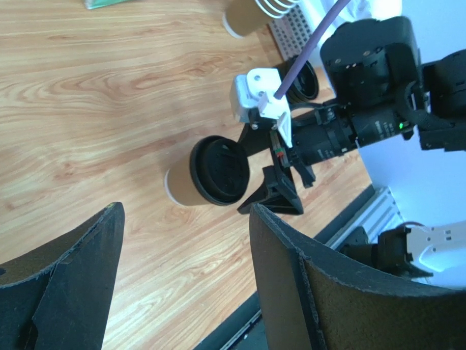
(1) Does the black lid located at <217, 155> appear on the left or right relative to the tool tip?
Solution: From what I can see, right.
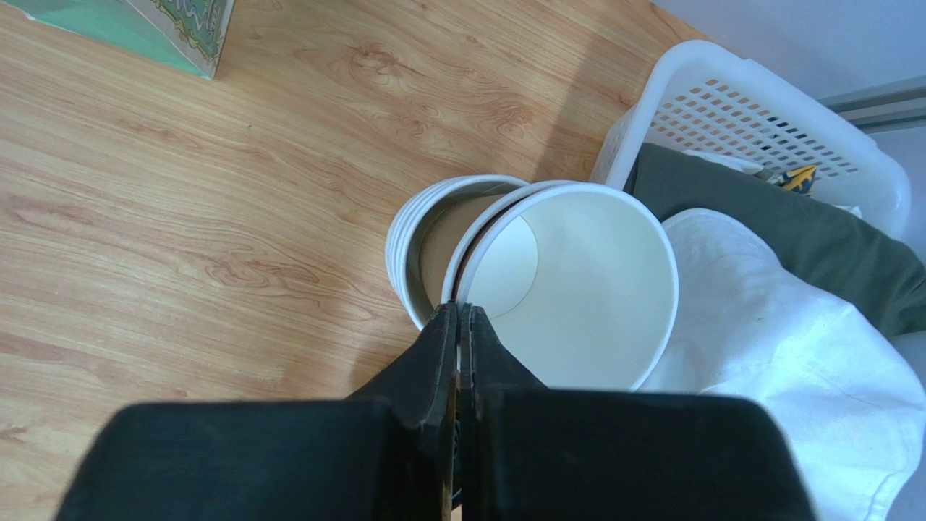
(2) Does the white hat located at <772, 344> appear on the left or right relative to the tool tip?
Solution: From what I can see, right.
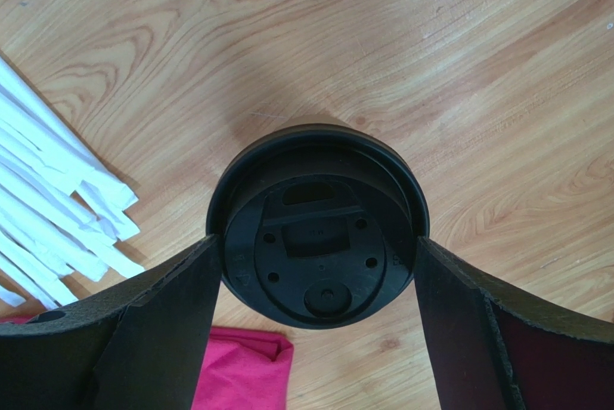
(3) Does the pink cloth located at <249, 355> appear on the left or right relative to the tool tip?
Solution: From what I can see, left.
